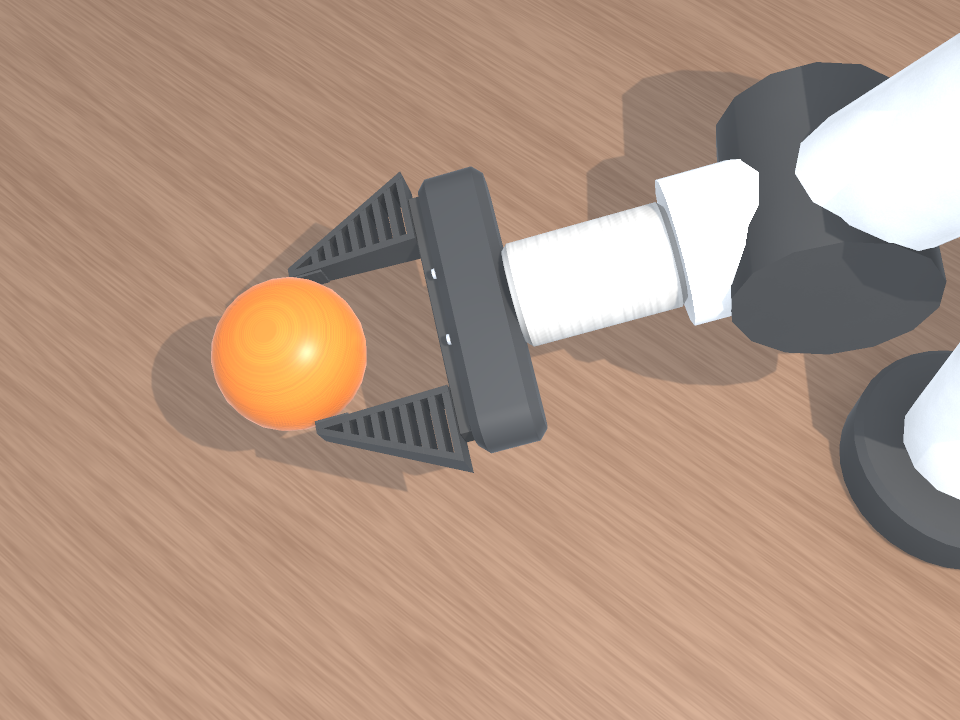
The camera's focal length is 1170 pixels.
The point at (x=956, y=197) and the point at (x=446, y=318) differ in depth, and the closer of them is the point at (x=956, y=197).
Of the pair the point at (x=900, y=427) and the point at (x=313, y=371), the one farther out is the point at (x=900, y=427).
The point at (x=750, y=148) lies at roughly 0.527 m from the camera.
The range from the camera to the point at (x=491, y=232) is 0.552 m.
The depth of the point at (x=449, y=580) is 0.619 m.
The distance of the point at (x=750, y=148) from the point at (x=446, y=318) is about 0.158 m.
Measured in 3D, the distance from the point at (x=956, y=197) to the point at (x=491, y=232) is 0.208 m.
